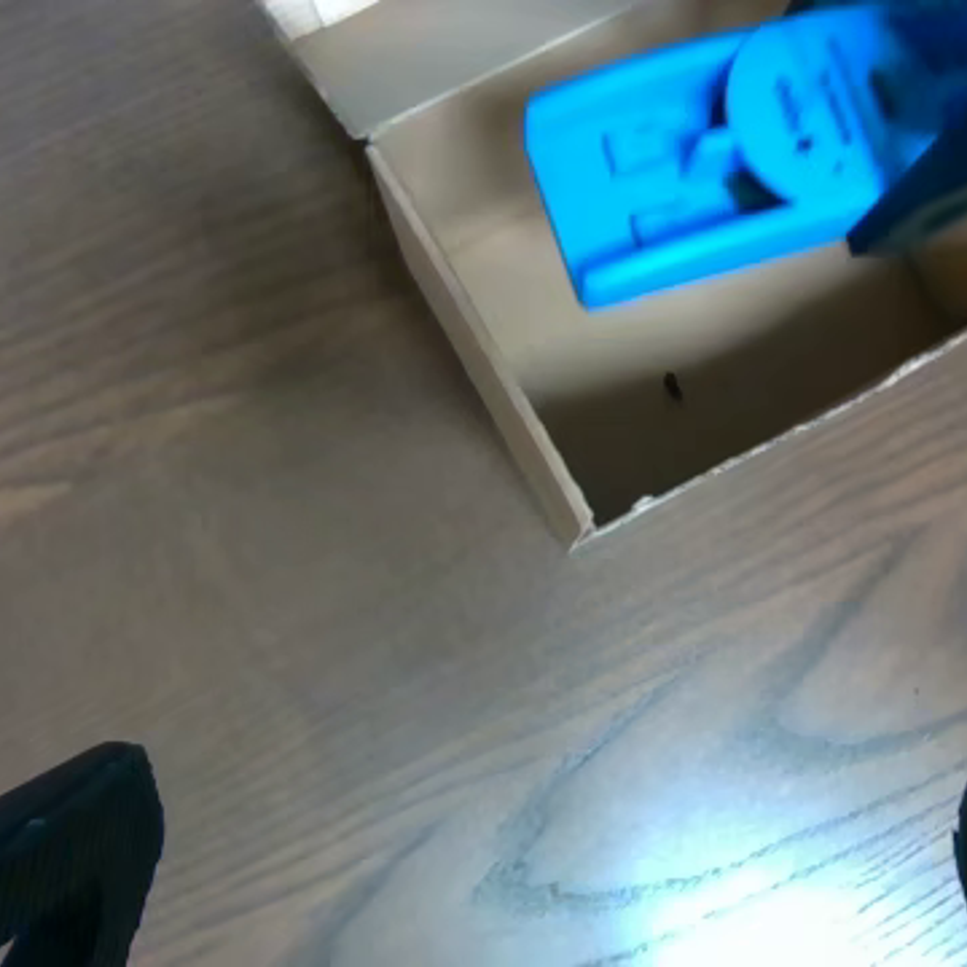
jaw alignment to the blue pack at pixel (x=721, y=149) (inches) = right by 1.6, up by 2.1
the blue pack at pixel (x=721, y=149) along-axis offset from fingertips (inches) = 6.0
